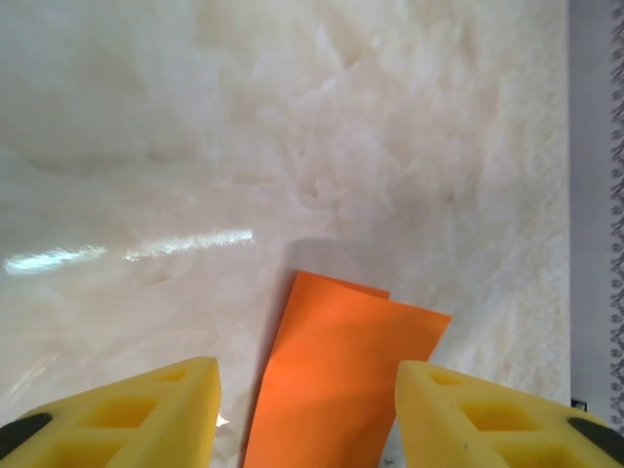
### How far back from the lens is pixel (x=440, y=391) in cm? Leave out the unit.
7.3

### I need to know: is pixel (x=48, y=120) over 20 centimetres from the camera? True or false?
false

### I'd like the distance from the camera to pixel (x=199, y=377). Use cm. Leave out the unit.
7.9

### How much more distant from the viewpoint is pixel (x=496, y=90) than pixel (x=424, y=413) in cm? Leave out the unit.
28.3

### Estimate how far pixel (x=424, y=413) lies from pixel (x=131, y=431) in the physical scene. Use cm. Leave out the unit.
5.3

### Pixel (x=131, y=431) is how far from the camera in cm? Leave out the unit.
6.0

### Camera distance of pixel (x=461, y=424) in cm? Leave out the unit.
6.2

